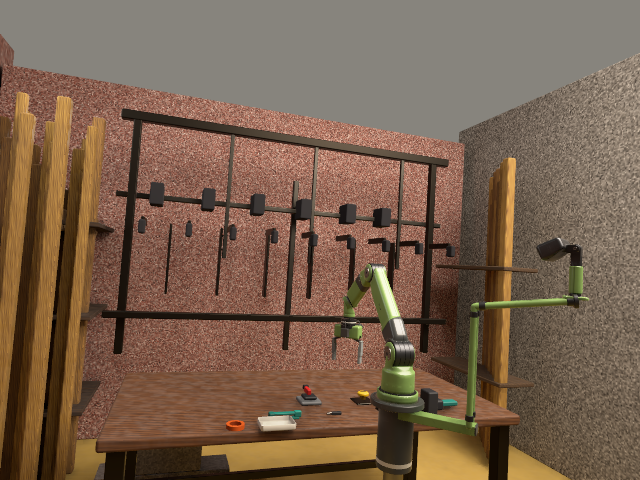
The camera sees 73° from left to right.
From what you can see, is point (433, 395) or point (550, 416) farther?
point (550, 416)

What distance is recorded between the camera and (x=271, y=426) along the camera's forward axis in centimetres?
155.4

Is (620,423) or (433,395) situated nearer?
(433,395)

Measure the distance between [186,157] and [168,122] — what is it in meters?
0.582

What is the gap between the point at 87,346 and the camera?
3108 mm

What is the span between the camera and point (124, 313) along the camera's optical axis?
2.623 meters

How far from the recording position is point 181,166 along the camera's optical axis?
3.352 m

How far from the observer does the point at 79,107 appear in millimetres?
3144

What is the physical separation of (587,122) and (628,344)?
1510 millimetres

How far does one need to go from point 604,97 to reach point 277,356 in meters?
3.027

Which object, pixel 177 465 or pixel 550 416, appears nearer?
pixel 177 465

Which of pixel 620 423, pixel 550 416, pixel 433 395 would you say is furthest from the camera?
pixel 550 416

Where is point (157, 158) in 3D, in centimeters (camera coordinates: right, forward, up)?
(-123.8, 329.9, 62.1)

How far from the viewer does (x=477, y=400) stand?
2.099m

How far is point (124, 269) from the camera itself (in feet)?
8.835

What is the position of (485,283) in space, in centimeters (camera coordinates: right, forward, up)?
(140.2, 366.9, -36.8)

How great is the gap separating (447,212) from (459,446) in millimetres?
2005

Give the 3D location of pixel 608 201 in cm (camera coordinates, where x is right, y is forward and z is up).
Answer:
(188.8, 283.5, 25.2)

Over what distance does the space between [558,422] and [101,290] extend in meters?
3.404

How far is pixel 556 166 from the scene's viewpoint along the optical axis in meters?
3.253

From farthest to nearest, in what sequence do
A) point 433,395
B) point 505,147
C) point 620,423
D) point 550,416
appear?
point 505,147 → point 550,416 → point 620,423 → point 433,395

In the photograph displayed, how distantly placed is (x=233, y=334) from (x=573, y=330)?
8.152 feet

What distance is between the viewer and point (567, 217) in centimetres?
312.6
